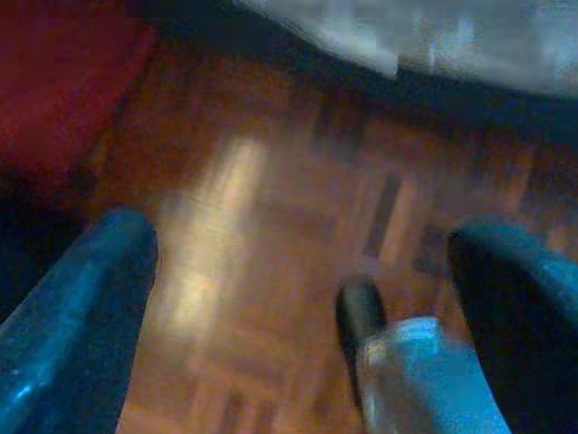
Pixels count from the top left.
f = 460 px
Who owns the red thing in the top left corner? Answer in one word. Unknown
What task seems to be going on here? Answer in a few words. Unclear, perhaps moving over a floor
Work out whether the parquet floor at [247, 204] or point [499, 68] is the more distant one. the parquet floor at [247, 204]
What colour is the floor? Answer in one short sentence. The floor is reddish brown.
